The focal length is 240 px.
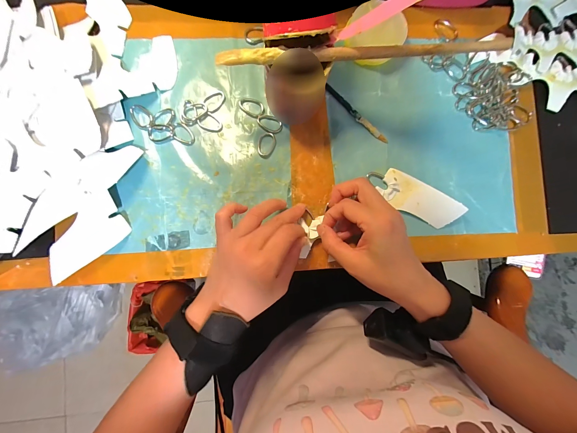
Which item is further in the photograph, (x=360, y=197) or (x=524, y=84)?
(x=524, y=84)

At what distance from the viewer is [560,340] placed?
0.847m

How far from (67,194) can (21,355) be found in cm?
92.2

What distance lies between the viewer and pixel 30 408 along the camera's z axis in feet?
3.206

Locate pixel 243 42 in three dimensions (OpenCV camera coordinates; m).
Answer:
(-0.052, -0.203, 0.286)

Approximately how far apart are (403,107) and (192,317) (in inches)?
13.21

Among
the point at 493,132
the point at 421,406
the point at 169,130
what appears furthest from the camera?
the point at 493,132

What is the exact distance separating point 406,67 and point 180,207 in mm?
321

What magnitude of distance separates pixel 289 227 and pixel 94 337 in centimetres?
106.2

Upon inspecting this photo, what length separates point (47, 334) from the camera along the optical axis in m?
0.800

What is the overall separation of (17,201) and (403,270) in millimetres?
381

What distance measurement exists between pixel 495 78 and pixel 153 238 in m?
0.453

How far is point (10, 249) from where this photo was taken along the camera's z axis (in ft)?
0.825

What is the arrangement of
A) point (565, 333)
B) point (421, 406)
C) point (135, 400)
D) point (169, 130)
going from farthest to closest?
1. point (565, 333)
2. point (169, 130)
3. point (135, 400)
4. point (421, 406)

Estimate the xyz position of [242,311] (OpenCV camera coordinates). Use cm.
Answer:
(-4.3, 9.0, 23.2)

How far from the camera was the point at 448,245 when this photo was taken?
11.72 inches

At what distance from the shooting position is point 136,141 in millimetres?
276

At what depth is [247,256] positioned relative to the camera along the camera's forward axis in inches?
8.47

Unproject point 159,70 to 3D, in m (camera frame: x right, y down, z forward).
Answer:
(-0.144, -0.163, 0.274)

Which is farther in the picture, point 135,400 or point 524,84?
point 524,84

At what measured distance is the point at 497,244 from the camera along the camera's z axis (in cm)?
29.5

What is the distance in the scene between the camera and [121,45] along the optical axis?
0.887ft

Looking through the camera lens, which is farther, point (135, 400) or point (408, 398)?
point (135, 400)
